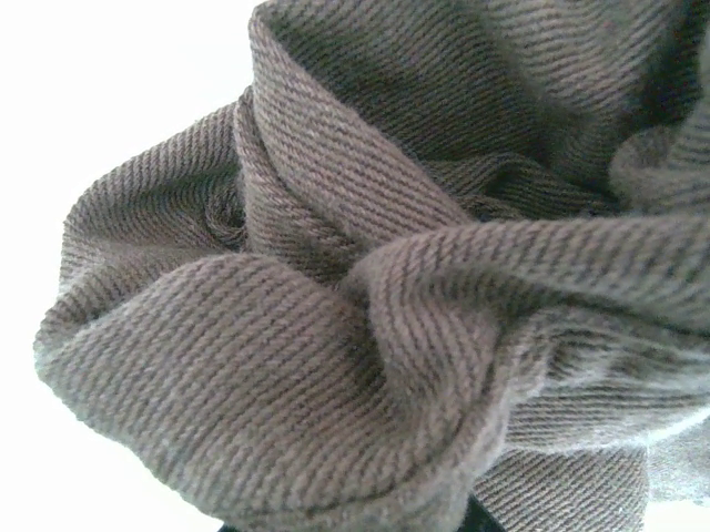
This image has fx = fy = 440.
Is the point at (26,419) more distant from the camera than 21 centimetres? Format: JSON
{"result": false}
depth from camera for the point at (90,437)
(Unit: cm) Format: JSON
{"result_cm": 14.4}
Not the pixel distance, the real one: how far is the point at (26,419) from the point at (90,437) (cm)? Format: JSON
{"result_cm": 1.9}
